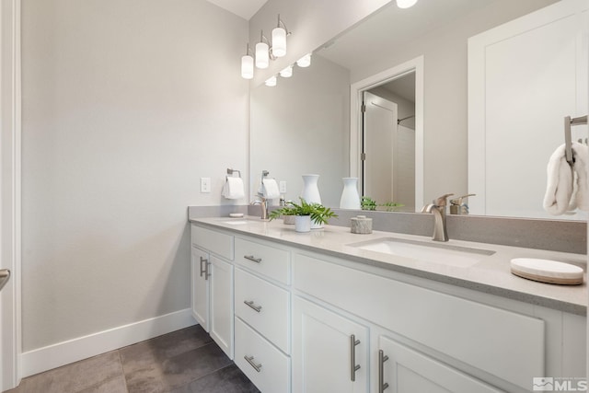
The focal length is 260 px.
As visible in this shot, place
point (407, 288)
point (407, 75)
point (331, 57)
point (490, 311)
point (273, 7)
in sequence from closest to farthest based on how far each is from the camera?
point (490, 311)
point (407, 288)
point (407, 75)
point (331, 57)
point (273, 7)

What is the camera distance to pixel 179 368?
4.83 ft

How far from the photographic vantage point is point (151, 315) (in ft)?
5.95

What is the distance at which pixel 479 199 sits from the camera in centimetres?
101

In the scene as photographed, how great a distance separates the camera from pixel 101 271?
164cm

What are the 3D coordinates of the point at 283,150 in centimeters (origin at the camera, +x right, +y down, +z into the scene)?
(-8, -35, 200)

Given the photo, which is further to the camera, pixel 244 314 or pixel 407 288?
pixel 244 314

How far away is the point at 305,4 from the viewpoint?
5.72 ft

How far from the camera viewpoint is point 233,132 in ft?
7.14

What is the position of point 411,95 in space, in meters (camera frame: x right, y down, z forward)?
(0.54, -0.47, 1.20)

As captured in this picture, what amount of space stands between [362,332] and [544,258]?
0.56 meters

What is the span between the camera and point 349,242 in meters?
0.99

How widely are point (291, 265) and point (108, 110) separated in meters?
1.56

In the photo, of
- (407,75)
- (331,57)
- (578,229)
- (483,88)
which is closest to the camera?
(578,229)

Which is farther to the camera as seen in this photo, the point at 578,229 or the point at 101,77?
the point at 101,77

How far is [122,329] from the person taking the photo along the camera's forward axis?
66.9 inches

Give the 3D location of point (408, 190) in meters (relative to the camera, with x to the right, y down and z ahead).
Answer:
(0.54, -0.03, 1.23)

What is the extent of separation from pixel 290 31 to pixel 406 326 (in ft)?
6.46

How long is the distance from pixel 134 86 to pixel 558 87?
2142mm

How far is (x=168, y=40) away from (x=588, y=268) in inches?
92.1

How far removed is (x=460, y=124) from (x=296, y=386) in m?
1.20

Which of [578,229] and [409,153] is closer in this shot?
[578,229]

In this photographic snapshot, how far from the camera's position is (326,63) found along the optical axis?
164 centimetres
